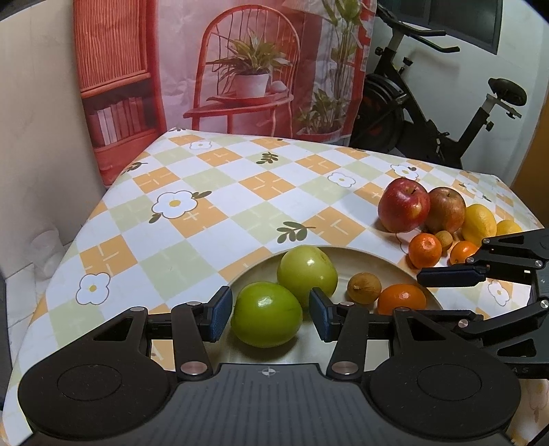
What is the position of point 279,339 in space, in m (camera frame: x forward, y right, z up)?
(0.153, 0.006, -0.068)

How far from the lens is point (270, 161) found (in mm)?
394

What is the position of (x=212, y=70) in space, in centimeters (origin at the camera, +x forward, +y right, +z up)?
(63.6, -16.6, 47.4)

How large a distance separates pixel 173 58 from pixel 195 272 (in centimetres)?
61.4

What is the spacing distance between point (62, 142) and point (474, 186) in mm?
1200

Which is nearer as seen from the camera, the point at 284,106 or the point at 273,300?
the point at 273,300

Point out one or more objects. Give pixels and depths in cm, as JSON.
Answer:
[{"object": "red apple", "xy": [404, 205], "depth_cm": 24.9}, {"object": "small brown fruit", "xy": [364, 287], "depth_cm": 19.2}, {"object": "beige plate", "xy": [377, 264], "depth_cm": 21.6}, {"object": "exercise bike", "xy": [421, 131], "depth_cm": 108.5}]

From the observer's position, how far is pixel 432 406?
3.8cm

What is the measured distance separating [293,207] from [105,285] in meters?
0.224

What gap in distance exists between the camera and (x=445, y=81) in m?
1.017

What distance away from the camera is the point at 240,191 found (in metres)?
0.324

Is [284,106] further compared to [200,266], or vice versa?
[284,106]

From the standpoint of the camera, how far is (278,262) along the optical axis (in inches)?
8.37

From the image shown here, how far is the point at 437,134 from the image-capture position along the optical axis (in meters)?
0.917

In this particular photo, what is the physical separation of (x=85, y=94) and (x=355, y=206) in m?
0.640

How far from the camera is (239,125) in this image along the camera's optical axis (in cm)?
82.3

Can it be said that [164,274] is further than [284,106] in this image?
No

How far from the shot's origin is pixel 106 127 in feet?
1.711
